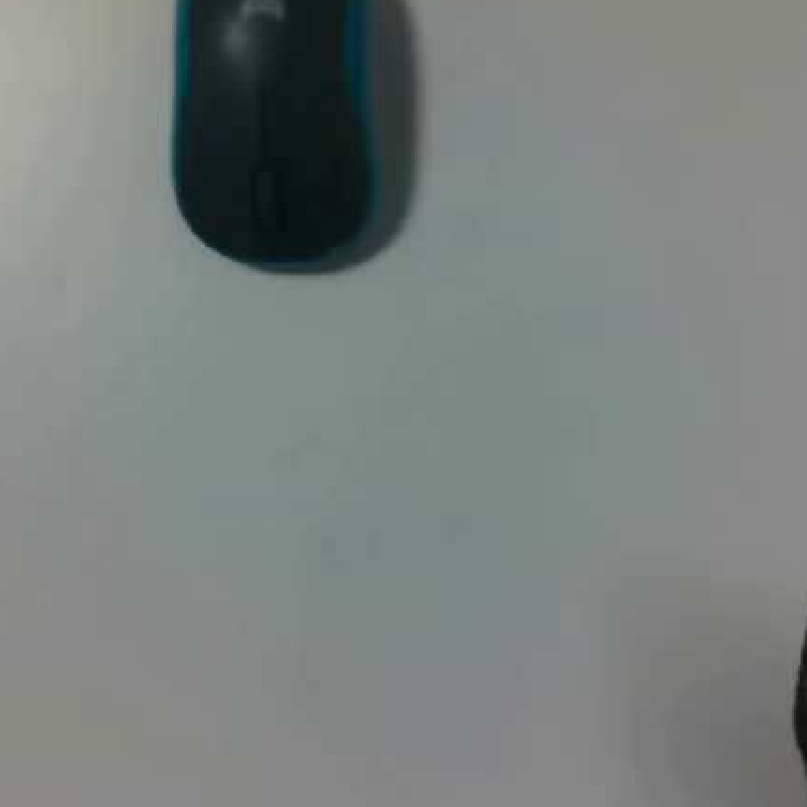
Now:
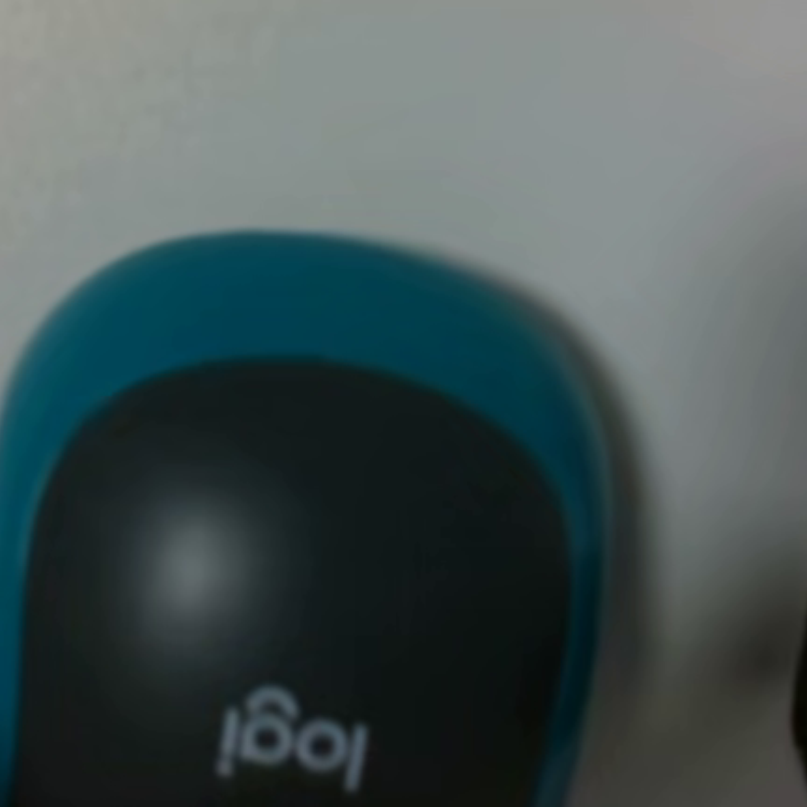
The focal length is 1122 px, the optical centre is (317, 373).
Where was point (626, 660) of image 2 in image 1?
[420, 78]
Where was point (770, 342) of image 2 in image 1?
out of view
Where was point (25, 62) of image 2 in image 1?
out of view
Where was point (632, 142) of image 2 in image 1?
out of view
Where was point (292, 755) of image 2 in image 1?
[270, 13]
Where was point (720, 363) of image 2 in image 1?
out of view
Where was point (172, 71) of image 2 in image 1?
out of view
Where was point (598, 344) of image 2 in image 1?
out of view
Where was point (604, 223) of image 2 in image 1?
out of view
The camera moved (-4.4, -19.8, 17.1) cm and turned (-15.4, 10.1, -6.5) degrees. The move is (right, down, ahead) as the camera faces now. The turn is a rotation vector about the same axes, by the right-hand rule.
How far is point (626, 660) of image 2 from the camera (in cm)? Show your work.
Same point in image 1: (420, 78)
Lens distortion: small
Corrected for the turn = (420, 78) rotated by (15.4, -10.1, 6.5) degrees = (276, -272)
Shift in y = -272 − 660 = -932 px
Pixels from centre = -272 − 373 = -645 px
Depth = (focal length × move down − pixels from centre × move ahead) ÷ shift = (1122 × (-19.8) − (-645) × 17.1) ÷ (-932) = (-22215.6 − (-11029.5)) ÷ (-932) = -11186.1 ÷ (-932) = 12.0 cm
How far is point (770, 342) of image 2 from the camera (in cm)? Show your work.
Same point in image 1: out of view, so can't triangulate
Depth ≈ 11.3 cm
